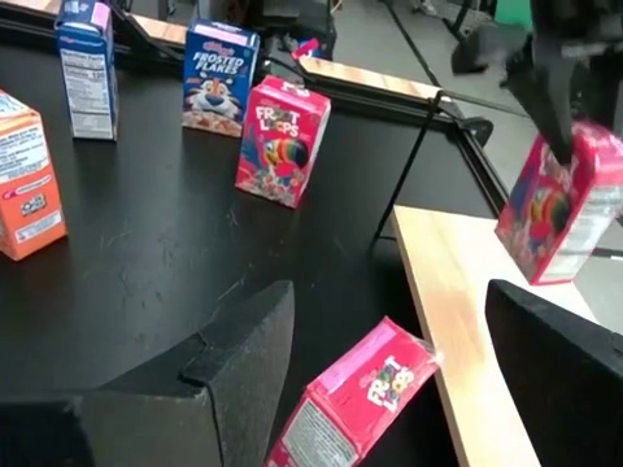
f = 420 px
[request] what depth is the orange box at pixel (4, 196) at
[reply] ~11.5 in
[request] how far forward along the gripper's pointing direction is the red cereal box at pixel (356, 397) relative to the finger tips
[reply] ~2.7 in
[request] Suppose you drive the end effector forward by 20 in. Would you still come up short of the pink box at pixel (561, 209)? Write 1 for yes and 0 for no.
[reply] 0
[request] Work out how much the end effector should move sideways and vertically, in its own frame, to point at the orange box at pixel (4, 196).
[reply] 10.3 in to the left, 1.0 in down
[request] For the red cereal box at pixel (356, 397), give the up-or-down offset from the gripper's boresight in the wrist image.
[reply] 3.7 in down
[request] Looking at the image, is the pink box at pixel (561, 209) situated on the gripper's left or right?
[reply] right
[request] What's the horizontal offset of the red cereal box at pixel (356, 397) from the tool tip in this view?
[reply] 0.5 in to the left
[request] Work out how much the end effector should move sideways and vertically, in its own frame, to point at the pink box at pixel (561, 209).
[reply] 5.7 in to the right, 1.7 in down
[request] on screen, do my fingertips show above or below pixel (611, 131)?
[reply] below
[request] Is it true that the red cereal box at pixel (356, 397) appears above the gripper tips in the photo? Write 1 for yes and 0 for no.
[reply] 0
